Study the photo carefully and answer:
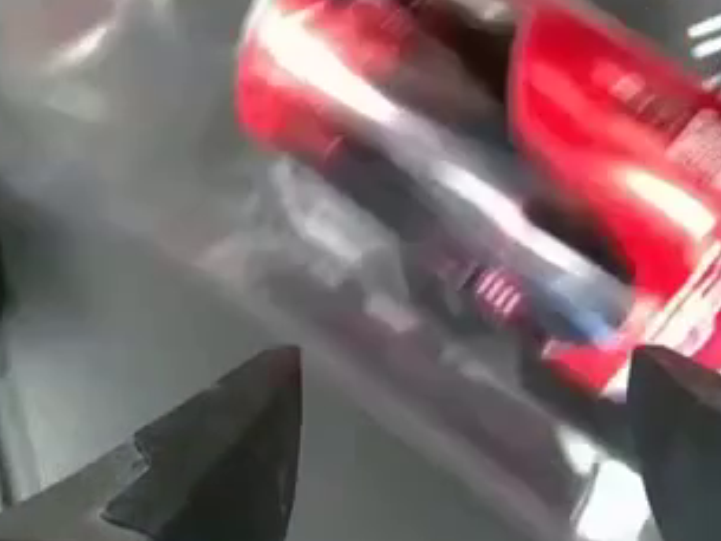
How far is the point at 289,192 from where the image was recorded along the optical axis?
0.763 feet

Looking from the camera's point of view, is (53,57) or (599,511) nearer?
(599,511)

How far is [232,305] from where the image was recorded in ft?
0.771

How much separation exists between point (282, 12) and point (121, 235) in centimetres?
10.5

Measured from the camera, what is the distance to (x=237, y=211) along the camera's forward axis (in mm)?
237

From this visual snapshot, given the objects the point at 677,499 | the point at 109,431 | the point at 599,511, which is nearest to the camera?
the point at 677,499

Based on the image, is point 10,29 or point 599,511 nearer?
point 599,511

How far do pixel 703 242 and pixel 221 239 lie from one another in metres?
0.144

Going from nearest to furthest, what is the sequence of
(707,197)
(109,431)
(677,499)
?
(677,499), (707,197), (109,431)

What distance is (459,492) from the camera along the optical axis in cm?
21.1

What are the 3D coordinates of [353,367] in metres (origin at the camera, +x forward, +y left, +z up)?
(0.223, 0.002, -0.028)

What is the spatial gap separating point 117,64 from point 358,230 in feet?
0.332

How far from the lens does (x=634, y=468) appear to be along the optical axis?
0.199m

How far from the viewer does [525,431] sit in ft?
0.681

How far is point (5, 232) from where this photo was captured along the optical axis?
10.17 inches

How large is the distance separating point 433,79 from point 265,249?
0.089 metres

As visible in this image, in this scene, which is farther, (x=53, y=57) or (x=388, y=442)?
(x=53, y=57)

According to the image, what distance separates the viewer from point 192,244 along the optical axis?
0.240 m

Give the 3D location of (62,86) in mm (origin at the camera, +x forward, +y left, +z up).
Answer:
(257, 99, 61)

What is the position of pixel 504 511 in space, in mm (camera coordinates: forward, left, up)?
(207, -39, -65)

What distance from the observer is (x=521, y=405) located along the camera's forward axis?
208 mm

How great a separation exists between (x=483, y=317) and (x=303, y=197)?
0.065m
